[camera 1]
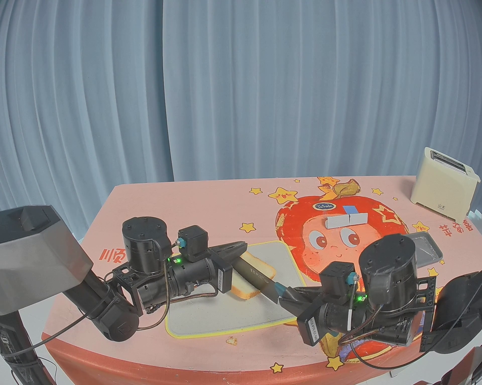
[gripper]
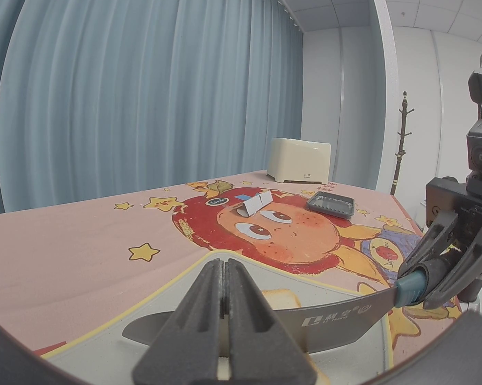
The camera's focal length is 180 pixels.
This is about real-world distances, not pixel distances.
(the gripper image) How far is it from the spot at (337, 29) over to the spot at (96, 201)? about 359 cm
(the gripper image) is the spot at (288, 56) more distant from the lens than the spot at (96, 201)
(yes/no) yes
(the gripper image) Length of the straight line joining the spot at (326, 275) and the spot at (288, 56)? about 259 cm
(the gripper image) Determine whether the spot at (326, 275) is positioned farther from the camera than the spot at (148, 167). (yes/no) no
